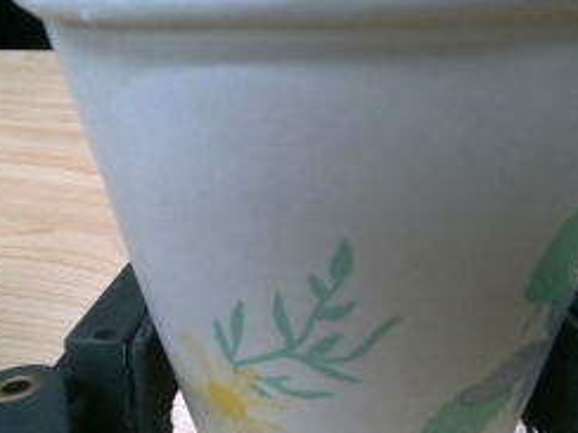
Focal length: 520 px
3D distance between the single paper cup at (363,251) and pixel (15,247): 28.8 cm
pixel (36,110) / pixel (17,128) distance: 3.1 cm
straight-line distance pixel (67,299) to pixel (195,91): 23.5 cm
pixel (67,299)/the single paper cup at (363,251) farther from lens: Pixel (67,299)
